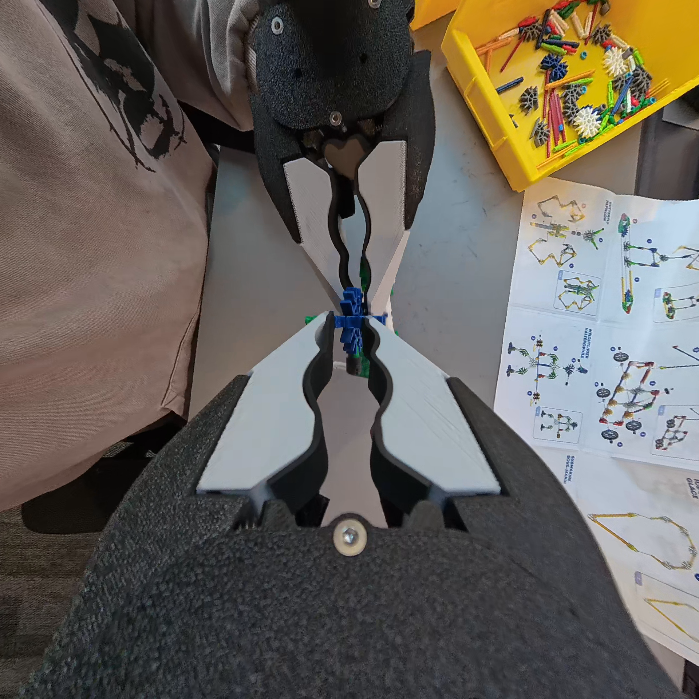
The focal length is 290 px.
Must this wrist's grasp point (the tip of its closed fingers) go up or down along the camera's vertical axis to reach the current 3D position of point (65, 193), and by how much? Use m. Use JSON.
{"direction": "up", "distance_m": 0.088}

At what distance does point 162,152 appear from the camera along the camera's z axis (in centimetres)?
27.3

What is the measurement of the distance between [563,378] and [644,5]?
50.3 centimetres

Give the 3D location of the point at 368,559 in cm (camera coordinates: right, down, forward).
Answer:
(0.3, 3.5, 4.9)

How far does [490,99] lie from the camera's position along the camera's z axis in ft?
1.129

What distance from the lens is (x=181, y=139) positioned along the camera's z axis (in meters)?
0.295

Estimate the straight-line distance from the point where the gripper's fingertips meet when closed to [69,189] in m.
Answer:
0.210

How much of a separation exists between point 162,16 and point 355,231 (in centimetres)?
25.1

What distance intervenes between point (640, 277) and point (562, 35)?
35.1 centimetres

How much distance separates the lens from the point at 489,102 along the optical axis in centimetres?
34.5

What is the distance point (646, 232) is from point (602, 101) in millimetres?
197

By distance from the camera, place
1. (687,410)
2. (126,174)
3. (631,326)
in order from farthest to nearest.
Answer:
(631,326), (687,410), (126,174)

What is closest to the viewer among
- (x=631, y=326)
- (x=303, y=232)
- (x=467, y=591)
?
(x=467, y=591)

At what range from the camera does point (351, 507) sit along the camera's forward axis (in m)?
0.379

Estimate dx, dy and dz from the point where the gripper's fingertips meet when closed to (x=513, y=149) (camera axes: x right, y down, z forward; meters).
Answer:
(0.197, -0.226, 0.199)

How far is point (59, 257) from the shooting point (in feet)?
0.642

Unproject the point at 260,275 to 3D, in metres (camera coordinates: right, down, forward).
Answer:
(-0.110, -0.091, 0.361)

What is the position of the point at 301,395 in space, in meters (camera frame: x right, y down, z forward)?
(-0.014, 0.014, 0.088)

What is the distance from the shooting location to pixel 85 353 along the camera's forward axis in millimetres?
223

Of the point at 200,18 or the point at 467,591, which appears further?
the point at 200,18

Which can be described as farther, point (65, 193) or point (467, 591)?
point (65, 193)

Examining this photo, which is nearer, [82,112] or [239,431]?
[239,431]

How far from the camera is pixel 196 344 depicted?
36.0 cm

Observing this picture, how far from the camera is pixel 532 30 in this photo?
0.396m

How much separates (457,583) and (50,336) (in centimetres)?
26.8

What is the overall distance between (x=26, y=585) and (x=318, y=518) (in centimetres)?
132.9

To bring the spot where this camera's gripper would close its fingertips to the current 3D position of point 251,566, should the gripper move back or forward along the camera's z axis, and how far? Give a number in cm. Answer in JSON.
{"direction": "back", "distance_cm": 10.5}
